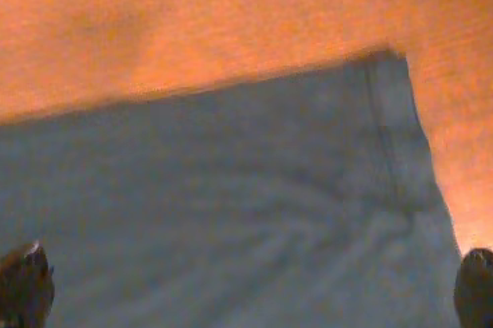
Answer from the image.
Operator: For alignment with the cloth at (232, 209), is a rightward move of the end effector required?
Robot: no
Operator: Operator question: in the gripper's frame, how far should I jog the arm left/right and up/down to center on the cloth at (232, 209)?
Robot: left by 1.3 cm and down by 9.1 cm
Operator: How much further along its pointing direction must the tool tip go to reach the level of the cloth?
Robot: 13.9 cm
